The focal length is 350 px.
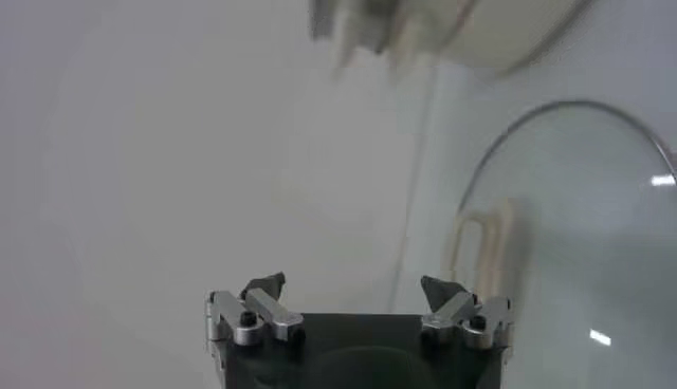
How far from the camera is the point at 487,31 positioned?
301mm

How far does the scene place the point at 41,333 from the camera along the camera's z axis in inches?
25.09

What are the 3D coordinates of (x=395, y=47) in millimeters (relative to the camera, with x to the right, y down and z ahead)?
(51, -139, 324)

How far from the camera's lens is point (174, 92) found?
0.634 meters

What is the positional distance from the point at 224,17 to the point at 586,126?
0.611m

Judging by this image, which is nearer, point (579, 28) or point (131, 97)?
point (579, 28)

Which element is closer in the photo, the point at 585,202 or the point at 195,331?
the point at 585,202

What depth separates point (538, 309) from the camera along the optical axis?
280 mm

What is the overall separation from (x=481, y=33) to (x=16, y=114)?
0.791m

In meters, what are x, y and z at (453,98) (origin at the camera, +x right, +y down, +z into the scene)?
(0.171, -0.146, 0.524)

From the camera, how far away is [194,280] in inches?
25.35

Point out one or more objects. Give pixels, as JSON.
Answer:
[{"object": "glass cover", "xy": [571, 255]}]

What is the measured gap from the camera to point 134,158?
0.634 m

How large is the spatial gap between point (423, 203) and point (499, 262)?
0.245m

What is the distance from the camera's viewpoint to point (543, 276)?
0.280 metres

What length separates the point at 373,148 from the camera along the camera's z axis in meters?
0.653

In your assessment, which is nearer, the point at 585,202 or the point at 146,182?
the point at 585,202

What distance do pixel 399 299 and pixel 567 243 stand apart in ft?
1.349
